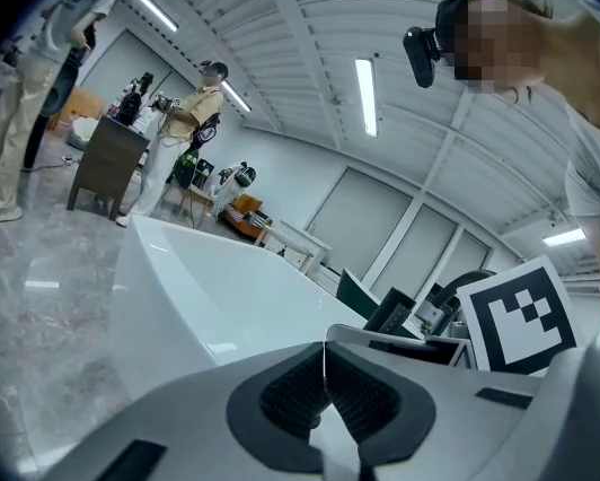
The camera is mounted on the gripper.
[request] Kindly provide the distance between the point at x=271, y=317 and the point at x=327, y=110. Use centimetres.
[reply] Somewhere around 314.0 cm.
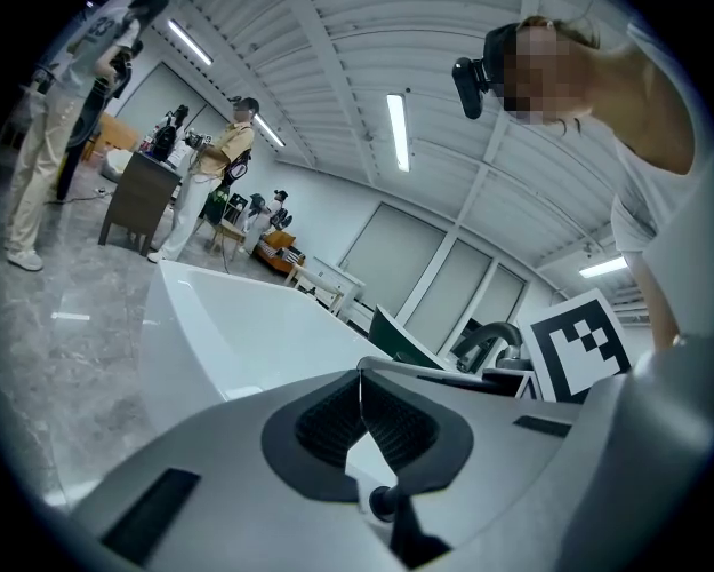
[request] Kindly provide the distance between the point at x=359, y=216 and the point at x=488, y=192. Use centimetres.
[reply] Somewhere around 248.8 cm.
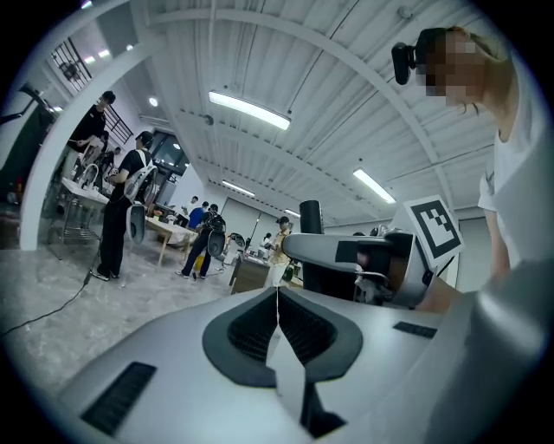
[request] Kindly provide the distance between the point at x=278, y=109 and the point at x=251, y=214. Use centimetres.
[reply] Somewhere around 371.6 cm.
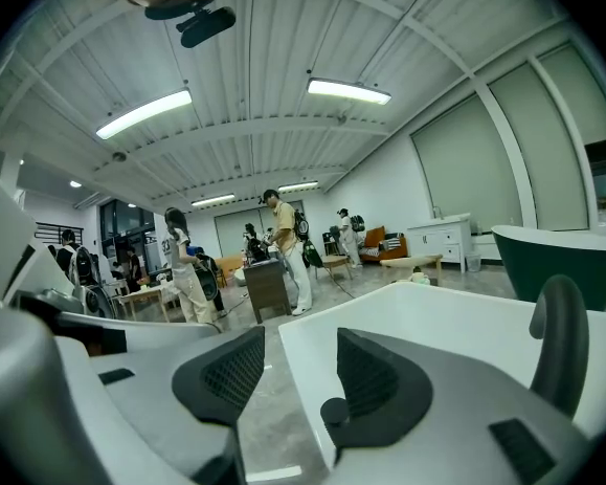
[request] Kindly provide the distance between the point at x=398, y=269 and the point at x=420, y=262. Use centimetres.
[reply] Somewhere around 235.8 cm.
